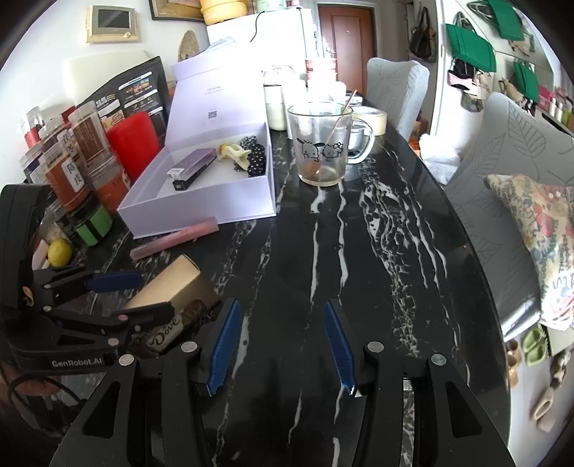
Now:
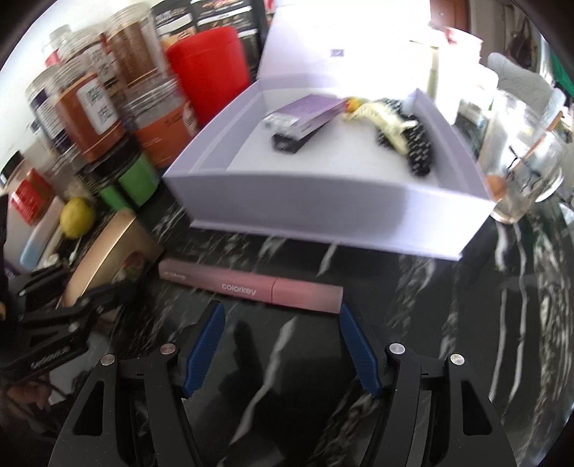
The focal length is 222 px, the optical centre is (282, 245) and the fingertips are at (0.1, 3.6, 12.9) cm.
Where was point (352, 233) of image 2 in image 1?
[208, 218]
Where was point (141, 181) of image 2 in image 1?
[102, 221]
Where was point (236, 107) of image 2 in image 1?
[153, 166]
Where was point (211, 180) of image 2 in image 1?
[144, 206]
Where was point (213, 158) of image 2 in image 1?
[142, 198]
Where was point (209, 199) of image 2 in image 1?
[140, 217]
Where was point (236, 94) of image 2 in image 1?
[152, 158]
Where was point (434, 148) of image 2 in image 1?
[267, 159]
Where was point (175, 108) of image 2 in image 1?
[117, 173]
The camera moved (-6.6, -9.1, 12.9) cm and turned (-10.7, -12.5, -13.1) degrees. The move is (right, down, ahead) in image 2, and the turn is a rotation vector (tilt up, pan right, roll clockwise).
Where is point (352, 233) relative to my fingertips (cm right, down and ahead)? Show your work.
In image 1: (208, 218)
Lens distortion: too large to triangulate
Depth: about 14.0 cm
Right of the camera: about 4.6 cm
Down from the camera: about -0.8 cm
From the fingertips = (right, down, depth) - fingertips = (4.6, -0.8, 14.0) - (0.1, 3.6, 12.9) = (4.5, -4.4, 1.1) cm
Between the fingers? no
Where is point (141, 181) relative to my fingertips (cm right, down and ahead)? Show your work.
In image 1: (102, 221)
Lens distortion: too large to triangulate
Depth: about 19.6 cm
Right of the camera: about -15.0 cm
Down from the camera: about -6.8 cm
From the fingertips = (right, down, depth) - fingertips = (-15.0, -6.8, 19.6) - (0.1, 3.6, 12.9) = (-15.1, -10.4, 6.7) cm
Between the fingers? no
